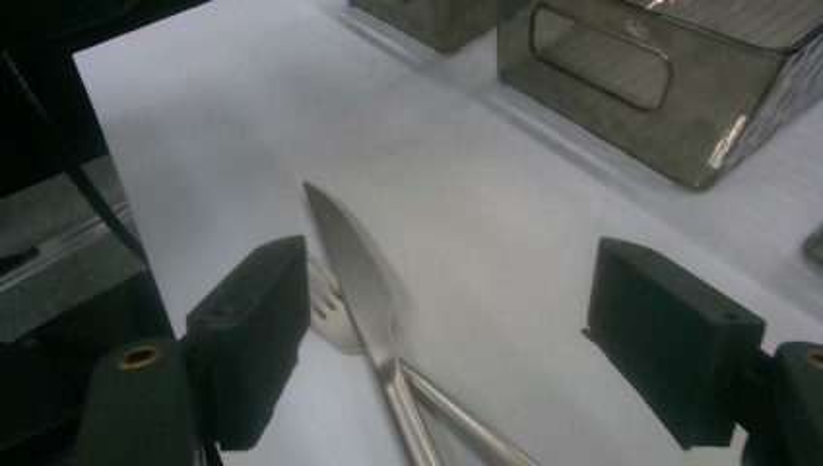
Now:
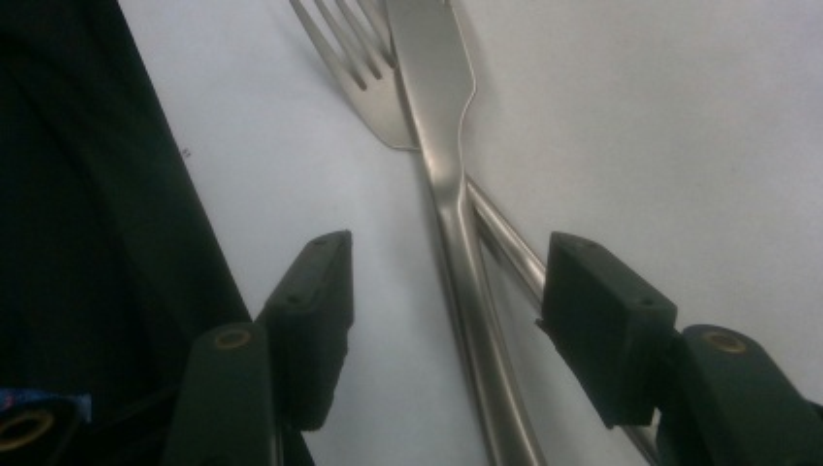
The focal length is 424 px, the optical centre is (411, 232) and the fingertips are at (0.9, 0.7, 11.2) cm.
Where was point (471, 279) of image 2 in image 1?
[414, 432]
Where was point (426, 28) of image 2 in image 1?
[358, 270]
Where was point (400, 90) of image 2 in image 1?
[349, 313]
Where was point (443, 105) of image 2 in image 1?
[377, 316]
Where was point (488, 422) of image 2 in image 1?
out of view
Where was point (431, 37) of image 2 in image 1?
[364, 276]
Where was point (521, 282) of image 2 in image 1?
[463, 437]
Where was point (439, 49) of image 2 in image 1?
[369, 282]
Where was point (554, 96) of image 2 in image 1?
[453, 295]
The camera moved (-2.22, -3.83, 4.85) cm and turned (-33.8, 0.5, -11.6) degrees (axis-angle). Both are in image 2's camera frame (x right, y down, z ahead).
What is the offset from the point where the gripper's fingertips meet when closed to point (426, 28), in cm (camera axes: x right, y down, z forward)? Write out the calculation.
In image 1: (358, 270)
Lens distortion: small
Corrected for the turn = (358, 270) rotated by (33.8, -0.5, 11.6) degrees = (367, -13)
Shift in x = 367 - 426 = -59 px
Pixels from centre = 367 - 411 = -44 px
Depth = (focal length * move right - pixels from centre * move ahead) / shift = (424 * (-2.22) - (-44) * 4.85) / (-59) = (-941.28 - (-213.4)) / (-59) = -727.88 / (-59) = 12.3 cm
Right of the camera = (x - centre x) * depth / focal length = (426 - 411) * 12.3 / 424 = 0.4 cm
Down from the camera = (y - centre y) * depth / focal length = (28 - 232) * 12.3 / 424 = -5.9 cm
Offset = (right, down, depth) - fingertips = (0.4, -5.9, 12.3) - (0.9, 0.7, 11.2) = (-0.5, -6.6, 1.1) cm
Would closing now pinch that exact spot? no
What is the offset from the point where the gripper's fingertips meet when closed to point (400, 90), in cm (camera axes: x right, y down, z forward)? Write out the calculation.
In image 1: (349, 313)
Lens distortion: small
Corrected for the turn = (349, 313) rotated by (33.8, -0.5, 11.6) degrees = (351, 37)
Shift in y = 37 - 90 = -53 px
Pixels from centre = 37 - 232 = -195 px
Depth = (focal length * move down - pixels from centre * move ahead) / shift = (424 * (-3.83) - (-195) * 4.85) / (-53) = (-1623.92 - (-945.75)) / (-53) = -678.17 / (-53) = 12.8 cm
Right of the camera = (x - centre x) * depth / focal length = (400 - 411) * 12.8 / 424 = -0.3 cm
Down from the camera = (y - centre y) * depth / focal length = (90 - 232) * 12.8 / 424 = -4.3 cm
Offset = (right, down, depth) - fingertips = (-0.3, -4.3, 12.8) - (0.9, 0.7, 11.2) = (-1.2, -5.0, 1.6) cm
Would closing now pinch that exact spot? no
